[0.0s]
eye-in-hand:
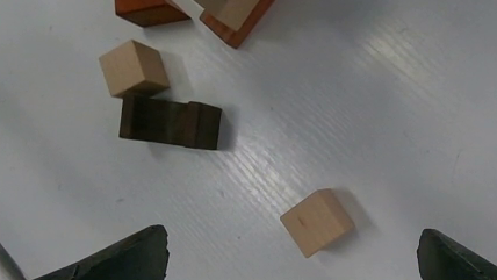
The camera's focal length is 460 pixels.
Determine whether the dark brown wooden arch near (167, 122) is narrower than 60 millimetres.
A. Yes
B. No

A

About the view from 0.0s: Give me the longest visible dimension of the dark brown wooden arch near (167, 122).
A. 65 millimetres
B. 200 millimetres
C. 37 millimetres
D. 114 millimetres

A

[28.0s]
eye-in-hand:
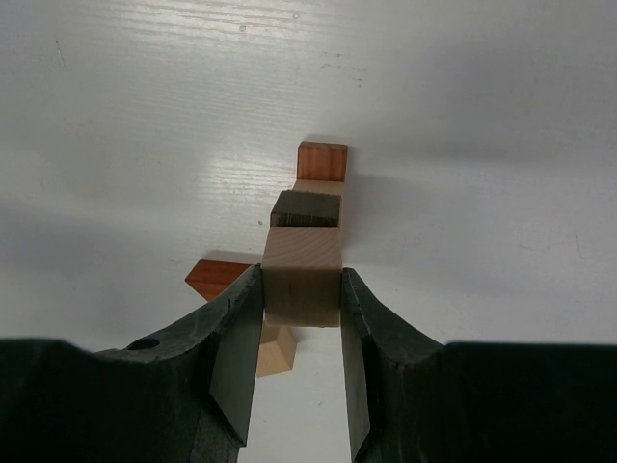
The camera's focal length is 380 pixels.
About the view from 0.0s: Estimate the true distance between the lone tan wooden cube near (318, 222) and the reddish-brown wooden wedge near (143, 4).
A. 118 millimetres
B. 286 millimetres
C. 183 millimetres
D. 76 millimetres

C

